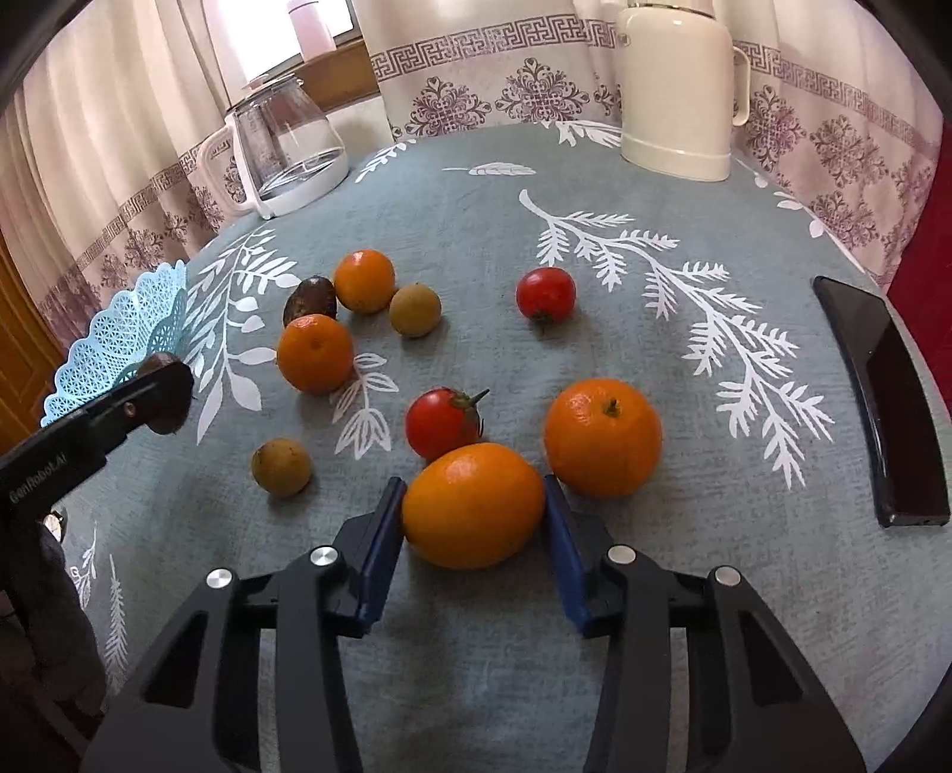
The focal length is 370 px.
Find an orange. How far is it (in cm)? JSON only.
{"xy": [474, 505], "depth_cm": 9.4}
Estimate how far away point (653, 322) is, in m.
0.16
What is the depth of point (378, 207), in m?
0.31
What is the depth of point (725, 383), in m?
0.13
